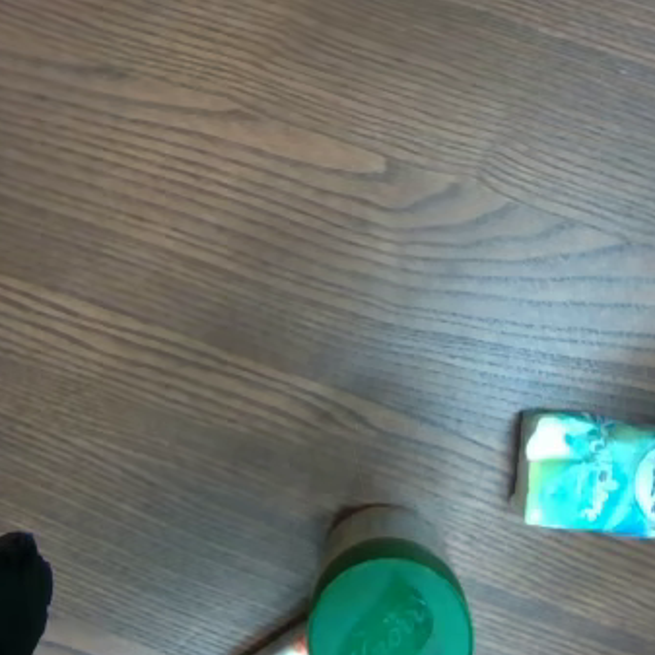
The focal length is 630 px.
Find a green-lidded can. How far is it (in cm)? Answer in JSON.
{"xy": [387, 617], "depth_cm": 23.9}
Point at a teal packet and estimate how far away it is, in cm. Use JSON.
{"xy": [599, 465], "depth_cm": 29.5}
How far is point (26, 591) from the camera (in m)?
0.092
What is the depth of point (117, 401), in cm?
32.9
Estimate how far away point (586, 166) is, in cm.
32.4
